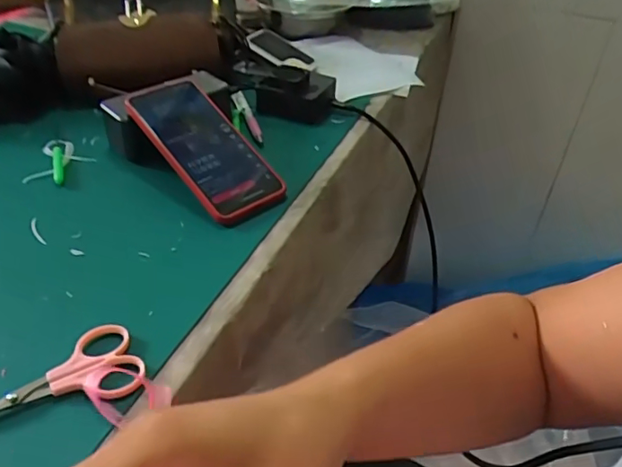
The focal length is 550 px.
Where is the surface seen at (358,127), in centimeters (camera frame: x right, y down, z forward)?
(5.5, -12.2, 63.2)

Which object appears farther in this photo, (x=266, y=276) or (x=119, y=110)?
(x=119, y=110)

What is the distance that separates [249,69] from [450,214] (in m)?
0.81

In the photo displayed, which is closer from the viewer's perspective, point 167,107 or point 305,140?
point 167,107

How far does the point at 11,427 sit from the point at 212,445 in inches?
7.75

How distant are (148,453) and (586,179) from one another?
4.089 ft

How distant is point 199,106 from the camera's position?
0.54 m

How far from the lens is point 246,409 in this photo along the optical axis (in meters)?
0.21

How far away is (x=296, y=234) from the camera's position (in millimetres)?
494

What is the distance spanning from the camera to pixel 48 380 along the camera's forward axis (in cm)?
34.4

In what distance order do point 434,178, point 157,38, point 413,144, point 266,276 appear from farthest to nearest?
point 434,178 → point 413,144 → point 157,38 → point 266,276

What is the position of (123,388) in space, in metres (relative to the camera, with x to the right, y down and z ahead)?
(-0.117, 0.097, 0.341)

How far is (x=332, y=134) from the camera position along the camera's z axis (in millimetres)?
623

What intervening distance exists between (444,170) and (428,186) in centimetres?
5.5

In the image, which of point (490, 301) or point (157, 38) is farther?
point (157, 38)

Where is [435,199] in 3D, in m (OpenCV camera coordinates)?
(0.306, -0.083, 1.341)

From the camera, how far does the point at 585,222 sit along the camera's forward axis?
1.30 m

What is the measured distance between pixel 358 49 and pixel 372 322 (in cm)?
41.7

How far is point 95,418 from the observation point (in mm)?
329

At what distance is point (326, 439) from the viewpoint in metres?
0.22

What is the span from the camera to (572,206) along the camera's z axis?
4.145 ft

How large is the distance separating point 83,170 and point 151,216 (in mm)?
116

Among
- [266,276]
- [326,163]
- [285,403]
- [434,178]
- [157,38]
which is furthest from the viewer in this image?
[434,178]
